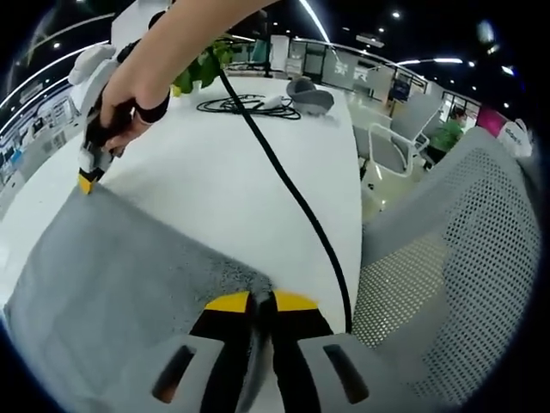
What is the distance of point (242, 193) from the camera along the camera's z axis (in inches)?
8.01

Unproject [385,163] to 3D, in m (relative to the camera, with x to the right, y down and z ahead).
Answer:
(0.693, -0.270, 0.896)

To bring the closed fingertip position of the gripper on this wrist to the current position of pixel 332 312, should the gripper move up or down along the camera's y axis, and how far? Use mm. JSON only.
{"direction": "down", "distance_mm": 28}

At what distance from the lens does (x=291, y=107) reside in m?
0.468

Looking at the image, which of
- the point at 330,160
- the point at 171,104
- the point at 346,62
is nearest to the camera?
the point at 330,160

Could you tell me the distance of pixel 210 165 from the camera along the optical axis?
24.0cm

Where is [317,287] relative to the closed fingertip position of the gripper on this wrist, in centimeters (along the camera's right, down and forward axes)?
(4.1, 1.1, 0.7)

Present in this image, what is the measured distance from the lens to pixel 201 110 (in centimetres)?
44.6

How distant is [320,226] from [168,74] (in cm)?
19.4

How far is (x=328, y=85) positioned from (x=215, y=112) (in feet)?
19.871

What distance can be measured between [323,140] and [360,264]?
0.258 metres

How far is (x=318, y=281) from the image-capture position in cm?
13.6

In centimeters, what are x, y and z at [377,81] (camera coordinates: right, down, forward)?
(333.5, -390.5, 377.2)

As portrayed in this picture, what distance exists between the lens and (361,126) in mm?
1183

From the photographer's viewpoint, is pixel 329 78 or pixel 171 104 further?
pixel 329 78

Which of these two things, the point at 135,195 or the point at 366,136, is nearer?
the point at 135,195

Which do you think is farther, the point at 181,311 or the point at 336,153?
the point at 336,153

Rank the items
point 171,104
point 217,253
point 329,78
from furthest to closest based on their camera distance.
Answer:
point 329,78, point 171,104, point 217,253

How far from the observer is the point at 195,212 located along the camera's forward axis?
0.586ft

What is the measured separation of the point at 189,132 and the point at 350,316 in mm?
397

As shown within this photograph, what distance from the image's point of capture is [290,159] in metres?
0.263

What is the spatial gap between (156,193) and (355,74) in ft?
20.702

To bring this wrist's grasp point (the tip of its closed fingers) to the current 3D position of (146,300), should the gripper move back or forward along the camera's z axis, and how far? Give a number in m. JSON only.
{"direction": "back", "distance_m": 0.022}

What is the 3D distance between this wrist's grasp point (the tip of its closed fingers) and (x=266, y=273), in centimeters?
1.4

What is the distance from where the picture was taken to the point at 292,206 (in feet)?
0.637

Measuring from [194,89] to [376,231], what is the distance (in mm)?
641

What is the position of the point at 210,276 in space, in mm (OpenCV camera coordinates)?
(-43, 50, 126)
